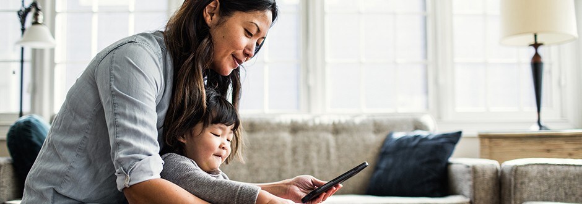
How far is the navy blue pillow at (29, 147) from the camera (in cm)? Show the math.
Endpoints: (43, 118), (14, 174)
Actual size ≈ 29.9 cm
Size in the image = √((43 − 14)² + (174 − 118)²) = 63 px
Focal length ≈ 540 px
Depth = focal length × actual size / size in the image = 540 × 29.9 / 63 = 256.3 cm
